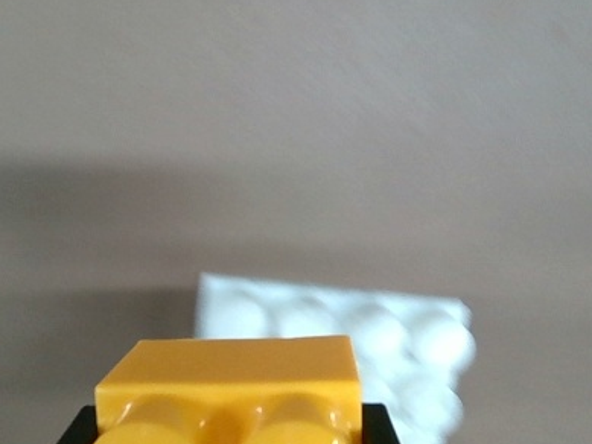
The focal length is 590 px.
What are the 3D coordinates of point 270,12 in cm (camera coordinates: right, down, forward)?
(-1.2, -9.3, 25.8)

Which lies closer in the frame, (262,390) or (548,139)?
(262,390)

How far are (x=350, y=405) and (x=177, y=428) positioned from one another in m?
0.040

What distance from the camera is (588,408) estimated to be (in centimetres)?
31.9

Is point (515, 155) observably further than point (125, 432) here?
Yes

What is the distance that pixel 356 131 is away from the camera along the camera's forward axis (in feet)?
0.899

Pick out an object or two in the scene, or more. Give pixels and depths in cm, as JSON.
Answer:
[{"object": "yellow block", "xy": [227, 435], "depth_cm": 13.4}]

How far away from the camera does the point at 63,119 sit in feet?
0.830

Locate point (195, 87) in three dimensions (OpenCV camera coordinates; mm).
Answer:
(-45, -60, 259)

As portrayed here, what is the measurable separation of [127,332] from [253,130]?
11.1 centimetres

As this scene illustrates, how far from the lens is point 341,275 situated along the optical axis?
0.285m

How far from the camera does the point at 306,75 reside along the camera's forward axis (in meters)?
0.266

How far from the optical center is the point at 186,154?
264 millimetres

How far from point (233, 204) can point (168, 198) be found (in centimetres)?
3.0

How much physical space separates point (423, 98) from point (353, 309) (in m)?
0.104

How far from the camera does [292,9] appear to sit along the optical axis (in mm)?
259

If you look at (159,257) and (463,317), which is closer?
(159,257)

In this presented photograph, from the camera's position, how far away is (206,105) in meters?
0.261
